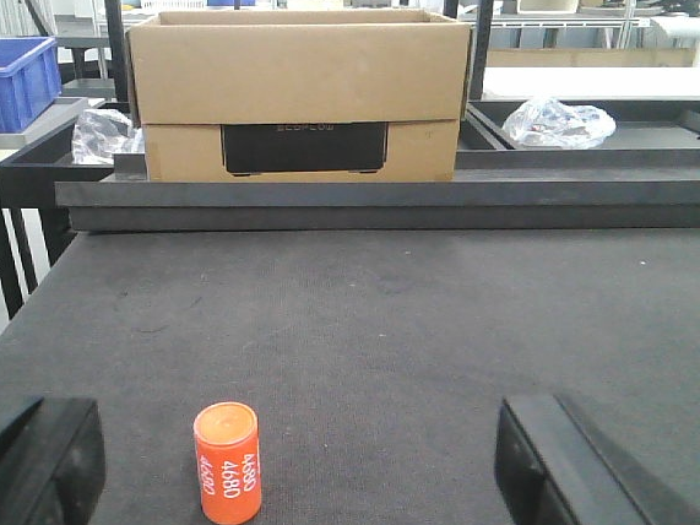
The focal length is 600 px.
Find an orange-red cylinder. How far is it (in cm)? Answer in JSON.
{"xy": [227, 425], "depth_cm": 42.4}
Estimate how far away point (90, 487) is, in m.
0.101
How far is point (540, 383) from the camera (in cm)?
58.7
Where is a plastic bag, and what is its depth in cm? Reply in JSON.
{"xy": [543, 122], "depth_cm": 160.2}
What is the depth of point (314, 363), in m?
0.615
